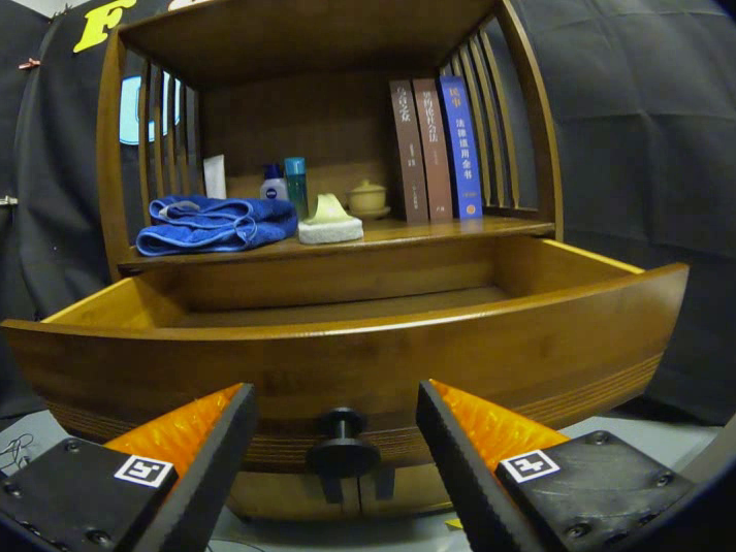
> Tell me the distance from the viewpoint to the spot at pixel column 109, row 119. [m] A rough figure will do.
Maybe 0.28 meters.
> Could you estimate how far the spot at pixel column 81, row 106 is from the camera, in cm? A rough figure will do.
About 72 centimeters from the camera.
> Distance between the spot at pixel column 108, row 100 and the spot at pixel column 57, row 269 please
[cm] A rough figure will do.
roughly 107 centimeters
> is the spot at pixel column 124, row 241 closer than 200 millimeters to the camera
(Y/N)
N
